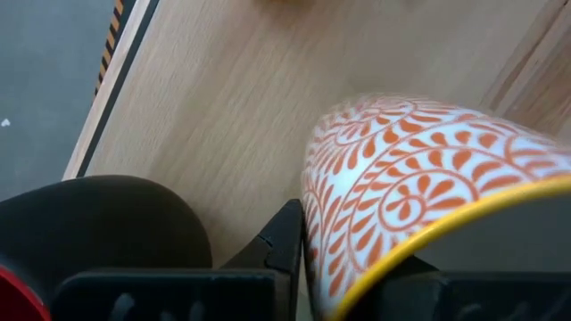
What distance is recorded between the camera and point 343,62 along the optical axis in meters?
0.165

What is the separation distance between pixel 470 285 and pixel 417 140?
0.147ft

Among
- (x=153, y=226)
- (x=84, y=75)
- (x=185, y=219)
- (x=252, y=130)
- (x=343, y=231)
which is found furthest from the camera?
(x=84, y=75)

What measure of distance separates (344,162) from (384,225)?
0.032 meters

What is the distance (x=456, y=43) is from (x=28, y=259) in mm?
208

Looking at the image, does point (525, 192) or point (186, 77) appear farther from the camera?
point (186, 77)

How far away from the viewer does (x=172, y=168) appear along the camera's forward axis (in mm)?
184

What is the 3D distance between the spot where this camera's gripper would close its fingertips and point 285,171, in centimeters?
6.9

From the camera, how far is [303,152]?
17.4 cm

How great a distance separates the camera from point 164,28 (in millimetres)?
175

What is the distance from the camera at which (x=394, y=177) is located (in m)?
0.069

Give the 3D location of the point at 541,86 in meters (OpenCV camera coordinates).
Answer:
(0.172, -0.052, 0.194)

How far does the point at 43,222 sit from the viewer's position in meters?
0.099

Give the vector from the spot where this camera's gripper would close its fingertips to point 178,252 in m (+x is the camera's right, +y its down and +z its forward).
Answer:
(-0.061, 0.023, 0.026)

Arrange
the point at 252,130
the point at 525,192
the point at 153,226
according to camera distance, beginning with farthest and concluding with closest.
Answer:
the point at 252,130 → the point at 153,226 → the point at 525,192

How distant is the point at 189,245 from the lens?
14.6cm

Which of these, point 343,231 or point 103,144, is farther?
point 103,144

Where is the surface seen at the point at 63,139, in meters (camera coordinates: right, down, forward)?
(-0.190, -0.020, 0.242)

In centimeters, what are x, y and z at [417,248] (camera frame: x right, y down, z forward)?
(2.5, 1.6, 5.5)

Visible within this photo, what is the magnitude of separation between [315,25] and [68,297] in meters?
0.166

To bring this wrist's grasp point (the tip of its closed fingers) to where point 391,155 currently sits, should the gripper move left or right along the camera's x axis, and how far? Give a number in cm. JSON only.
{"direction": "right", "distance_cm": 1.7}

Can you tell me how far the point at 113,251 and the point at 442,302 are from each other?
0.112 meters

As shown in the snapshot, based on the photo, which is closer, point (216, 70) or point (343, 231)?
point (343, 231)

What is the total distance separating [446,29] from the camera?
0.157 metres

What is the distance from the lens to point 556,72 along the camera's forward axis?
192 mm

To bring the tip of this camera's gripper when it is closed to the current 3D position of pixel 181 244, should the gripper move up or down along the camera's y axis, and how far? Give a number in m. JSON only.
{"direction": "down", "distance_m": 0.021}

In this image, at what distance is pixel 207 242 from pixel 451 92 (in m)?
0.164
